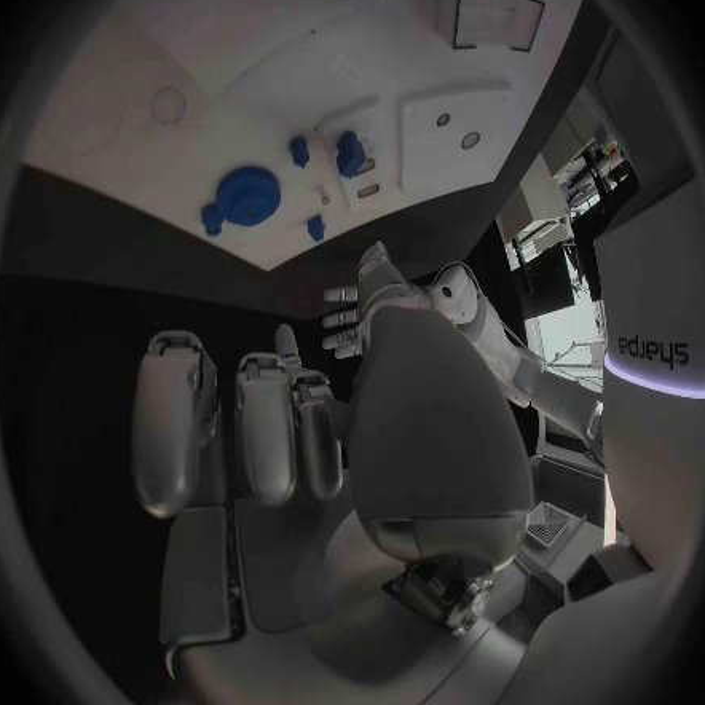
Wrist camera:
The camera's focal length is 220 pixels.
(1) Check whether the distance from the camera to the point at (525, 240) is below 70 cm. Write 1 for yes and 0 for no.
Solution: 0
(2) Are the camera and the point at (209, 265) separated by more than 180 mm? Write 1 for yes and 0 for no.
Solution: 1
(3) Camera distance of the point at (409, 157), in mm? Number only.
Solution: 178
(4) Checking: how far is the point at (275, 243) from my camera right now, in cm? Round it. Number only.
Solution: 27
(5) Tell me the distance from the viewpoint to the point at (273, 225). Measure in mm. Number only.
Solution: 230
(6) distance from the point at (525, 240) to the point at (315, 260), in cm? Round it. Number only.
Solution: 163
